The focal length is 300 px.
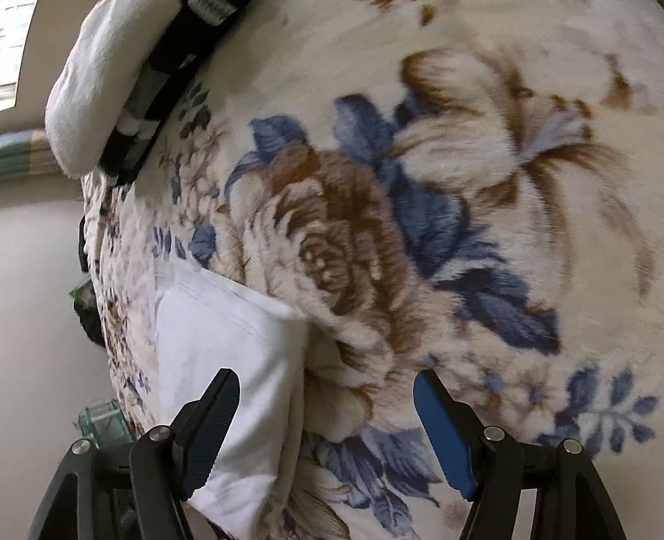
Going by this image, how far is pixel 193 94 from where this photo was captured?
10.15 inches

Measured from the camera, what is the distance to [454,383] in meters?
0.142

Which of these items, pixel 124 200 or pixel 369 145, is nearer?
pixel 369 145

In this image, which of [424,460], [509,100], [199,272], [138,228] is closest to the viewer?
[509,100]

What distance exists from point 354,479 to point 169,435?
0.575 ft

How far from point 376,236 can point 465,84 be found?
0.102m

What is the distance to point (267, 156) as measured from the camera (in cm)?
20.8

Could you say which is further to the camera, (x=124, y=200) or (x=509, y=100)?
(x=124, y=200)

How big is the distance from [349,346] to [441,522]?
15.3cm

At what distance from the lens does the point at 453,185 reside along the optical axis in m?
0.137

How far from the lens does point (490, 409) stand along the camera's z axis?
5.07 inches

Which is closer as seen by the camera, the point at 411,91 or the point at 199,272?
the point at 411,91

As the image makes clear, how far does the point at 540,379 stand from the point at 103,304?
0.864 m

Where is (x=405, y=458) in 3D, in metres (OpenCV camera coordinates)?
(0.049, 0.122, 0.160)

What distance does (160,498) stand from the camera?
4.2 cm

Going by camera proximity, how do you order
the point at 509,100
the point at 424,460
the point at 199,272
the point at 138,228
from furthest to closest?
the point at 138,228
the point at 199,272
the point at 424,460
the point at 509,100

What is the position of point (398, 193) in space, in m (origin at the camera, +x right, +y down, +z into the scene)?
(0.036, -0.042, 0.155)

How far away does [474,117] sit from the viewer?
124mm

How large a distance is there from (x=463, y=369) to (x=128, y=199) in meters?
0.510

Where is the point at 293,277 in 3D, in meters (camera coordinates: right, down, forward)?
(-0.026, 0.005, 0.202)

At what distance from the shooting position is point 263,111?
205 millimetres

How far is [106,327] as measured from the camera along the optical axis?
0.619 metres
